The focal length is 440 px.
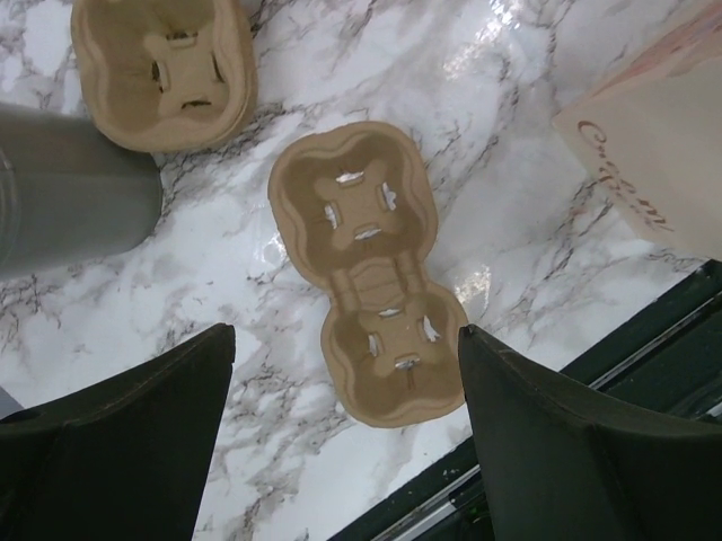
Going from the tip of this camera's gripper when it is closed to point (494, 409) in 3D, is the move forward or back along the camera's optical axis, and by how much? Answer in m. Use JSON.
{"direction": "back", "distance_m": 0.039}

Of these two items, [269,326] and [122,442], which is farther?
[269,326]

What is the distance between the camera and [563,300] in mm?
339

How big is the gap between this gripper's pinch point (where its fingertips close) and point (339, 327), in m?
0.17

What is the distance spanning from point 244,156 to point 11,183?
156mm

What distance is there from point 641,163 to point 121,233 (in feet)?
1.10

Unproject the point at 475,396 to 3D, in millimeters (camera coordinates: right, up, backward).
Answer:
(32, -35, -127)

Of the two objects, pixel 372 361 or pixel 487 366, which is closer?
pixel 487 366

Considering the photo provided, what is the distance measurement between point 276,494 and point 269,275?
0.20 m

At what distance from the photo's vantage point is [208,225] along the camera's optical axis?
350mm

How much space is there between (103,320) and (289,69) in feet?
0.85

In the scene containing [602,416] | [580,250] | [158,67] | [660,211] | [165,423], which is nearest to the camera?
[602,416]

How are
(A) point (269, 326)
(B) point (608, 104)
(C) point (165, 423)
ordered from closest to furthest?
(C) point (165, 423) < (B) point (608, 104) < (A) point (269, 326)

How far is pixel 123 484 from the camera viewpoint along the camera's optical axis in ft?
0.26

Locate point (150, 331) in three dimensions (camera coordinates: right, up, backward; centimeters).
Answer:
(-18.2, -4.8, -37.4)

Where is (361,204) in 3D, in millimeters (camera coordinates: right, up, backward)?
(-2, 54, -335)

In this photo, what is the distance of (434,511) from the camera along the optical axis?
15.35 inches

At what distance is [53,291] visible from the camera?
374 mm

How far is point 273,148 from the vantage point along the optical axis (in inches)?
13.12

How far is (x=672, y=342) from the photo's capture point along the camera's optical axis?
341 millimetres

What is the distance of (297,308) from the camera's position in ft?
1.18

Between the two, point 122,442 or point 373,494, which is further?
point 373,494

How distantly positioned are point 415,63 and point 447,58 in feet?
0.07

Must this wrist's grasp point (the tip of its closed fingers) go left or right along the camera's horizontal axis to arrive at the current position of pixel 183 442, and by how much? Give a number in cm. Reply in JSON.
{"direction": "left", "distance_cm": 3.8}

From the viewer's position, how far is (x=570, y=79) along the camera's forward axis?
1.002 feet

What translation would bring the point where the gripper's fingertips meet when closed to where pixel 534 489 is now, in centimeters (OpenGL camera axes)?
(4.0, -2.3, 6.4)

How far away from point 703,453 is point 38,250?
0.30m
